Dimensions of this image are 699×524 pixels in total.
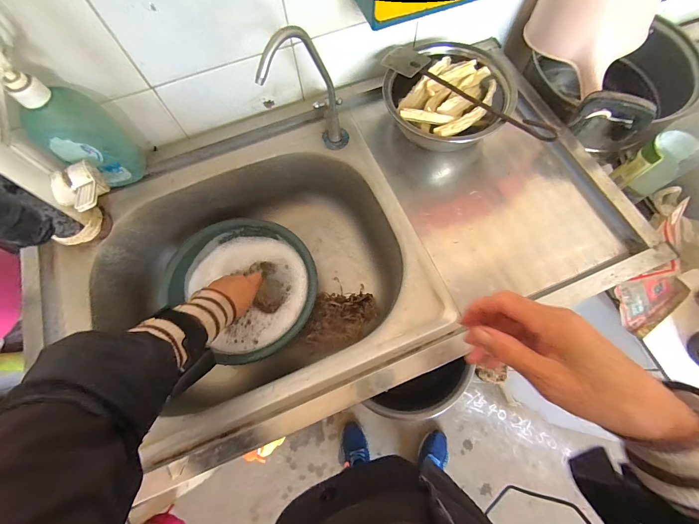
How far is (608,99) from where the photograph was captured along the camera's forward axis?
398 millimetres

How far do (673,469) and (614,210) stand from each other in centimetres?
36.2

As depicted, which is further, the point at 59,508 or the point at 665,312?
the point at 665,312

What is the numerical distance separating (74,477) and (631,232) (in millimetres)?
608

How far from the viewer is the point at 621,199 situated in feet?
1.377

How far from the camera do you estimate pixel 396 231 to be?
437 millimetres

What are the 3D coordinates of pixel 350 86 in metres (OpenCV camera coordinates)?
(0.001, -0.288, 0.501)

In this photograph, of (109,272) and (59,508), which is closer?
(59,508)

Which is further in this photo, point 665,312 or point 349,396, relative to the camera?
point 665,312

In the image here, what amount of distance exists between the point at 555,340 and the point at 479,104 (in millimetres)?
357

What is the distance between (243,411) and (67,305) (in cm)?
28.1

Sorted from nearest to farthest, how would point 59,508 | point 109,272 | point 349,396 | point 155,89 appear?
point 59,508, point 349,396, point 155,89, point 109,272

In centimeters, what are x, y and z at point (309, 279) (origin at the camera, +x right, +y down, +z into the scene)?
(-6.8, 3.0, 51.0)

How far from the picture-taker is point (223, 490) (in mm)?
982

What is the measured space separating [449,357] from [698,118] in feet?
1.486

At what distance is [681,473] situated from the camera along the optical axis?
6.78 inches

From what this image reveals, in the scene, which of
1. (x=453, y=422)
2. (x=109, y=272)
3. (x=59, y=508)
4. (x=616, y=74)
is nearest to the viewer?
(x=59, y=508)

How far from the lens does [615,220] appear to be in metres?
0.424

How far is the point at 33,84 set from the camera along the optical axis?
320 mm

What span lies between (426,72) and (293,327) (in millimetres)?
429

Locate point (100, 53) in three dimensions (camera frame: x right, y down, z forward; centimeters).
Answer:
(-28.5, -23.9, 35.1)

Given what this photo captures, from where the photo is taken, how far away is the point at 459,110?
1.426ft

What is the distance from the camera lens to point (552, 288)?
0.392m
